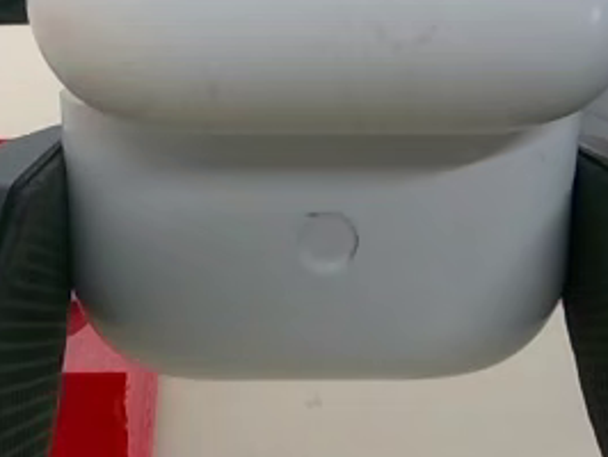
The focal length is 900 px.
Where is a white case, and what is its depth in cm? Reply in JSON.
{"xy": [330, 156], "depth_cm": 8.3}
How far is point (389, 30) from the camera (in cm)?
7.3
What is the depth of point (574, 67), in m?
0.074
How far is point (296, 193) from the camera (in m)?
0.084
